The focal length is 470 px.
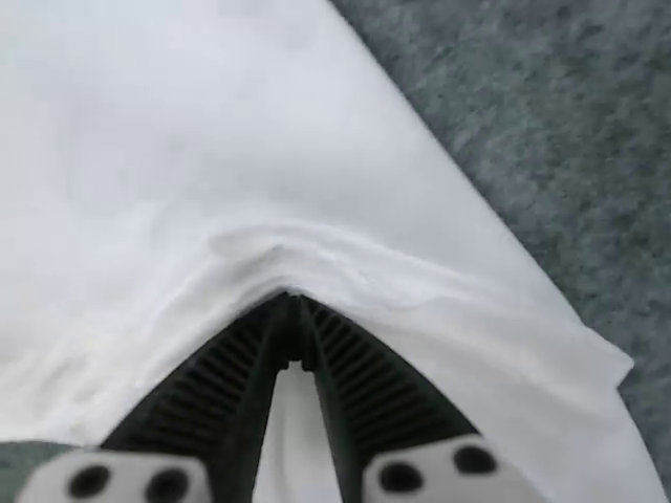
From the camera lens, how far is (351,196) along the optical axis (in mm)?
113

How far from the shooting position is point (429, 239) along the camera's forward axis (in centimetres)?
11.8

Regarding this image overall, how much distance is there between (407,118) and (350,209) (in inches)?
0.96

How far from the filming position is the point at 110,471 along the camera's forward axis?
74mm

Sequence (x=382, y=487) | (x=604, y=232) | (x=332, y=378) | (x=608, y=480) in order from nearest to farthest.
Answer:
(x=382, y=487)
(x=332, y=378)
(x=604, y=232)
(x=608, y=480)

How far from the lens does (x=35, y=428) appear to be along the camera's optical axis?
0.128 m

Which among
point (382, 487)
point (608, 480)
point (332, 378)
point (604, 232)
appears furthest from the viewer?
point (608, 480)

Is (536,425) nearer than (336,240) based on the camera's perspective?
No

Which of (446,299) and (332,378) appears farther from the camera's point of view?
(446,299)

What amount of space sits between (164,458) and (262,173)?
2.45 inches

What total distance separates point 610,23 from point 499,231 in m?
0.050

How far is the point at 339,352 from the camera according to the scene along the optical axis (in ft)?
0.348

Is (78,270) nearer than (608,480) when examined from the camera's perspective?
Yes

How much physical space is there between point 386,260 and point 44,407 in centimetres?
9.9

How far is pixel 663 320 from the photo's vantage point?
0.132 m

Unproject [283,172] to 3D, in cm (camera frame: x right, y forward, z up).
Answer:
(-1.1, 11.1, 1.7)

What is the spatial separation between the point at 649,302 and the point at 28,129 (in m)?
0.161

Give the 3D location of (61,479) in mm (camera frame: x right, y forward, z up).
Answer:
(-40, 72, -35)

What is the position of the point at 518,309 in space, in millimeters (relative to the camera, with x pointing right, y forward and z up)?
(50, 125, -17)

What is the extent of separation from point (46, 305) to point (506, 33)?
0.126 m

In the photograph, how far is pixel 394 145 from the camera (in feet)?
0.361

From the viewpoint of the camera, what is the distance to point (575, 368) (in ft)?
0.434

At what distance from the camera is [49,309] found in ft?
0.396
